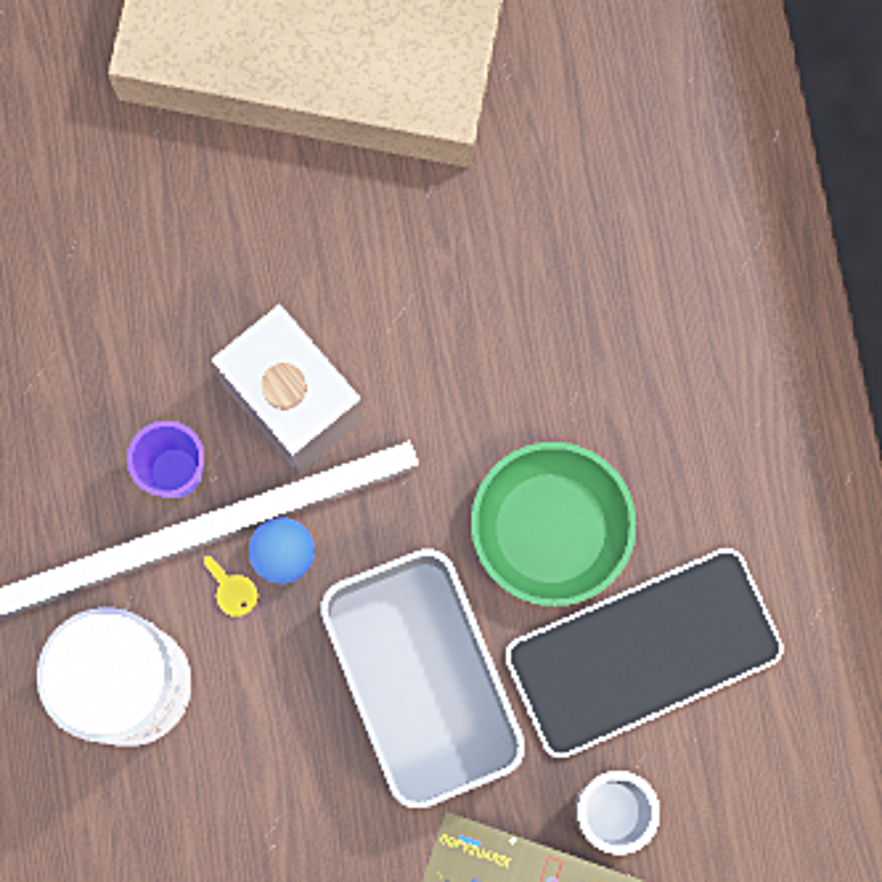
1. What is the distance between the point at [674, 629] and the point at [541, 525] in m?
0.103
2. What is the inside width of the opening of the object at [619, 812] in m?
0.038
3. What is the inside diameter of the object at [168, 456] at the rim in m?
0.039
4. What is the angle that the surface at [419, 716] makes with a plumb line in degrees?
90
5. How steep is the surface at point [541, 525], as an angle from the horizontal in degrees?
0
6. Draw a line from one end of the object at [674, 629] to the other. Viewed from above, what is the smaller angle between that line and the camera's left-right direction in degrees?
24
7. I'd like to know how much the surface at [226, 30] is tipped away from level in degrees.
0
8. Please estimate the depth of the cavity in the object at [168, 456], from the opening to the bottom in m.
0.046
